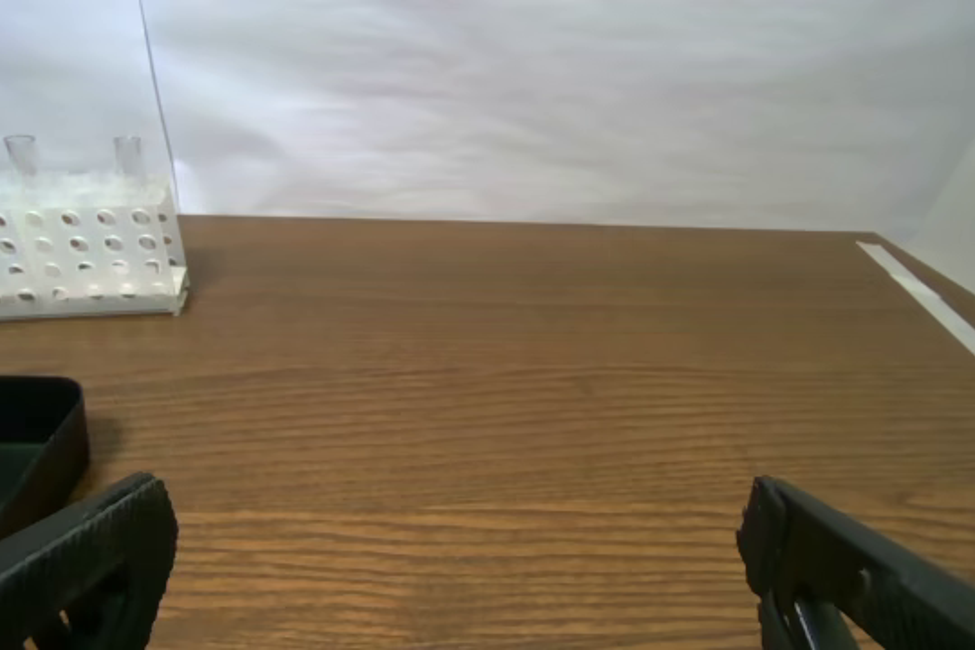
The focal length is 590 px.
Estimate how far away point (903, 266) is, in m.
0.62
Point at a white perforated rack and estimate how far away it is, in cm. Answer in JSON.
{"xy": [2, 251], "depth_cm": 40.0}
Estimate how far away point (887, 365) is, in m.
0.46
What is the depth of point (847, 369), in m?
0.45
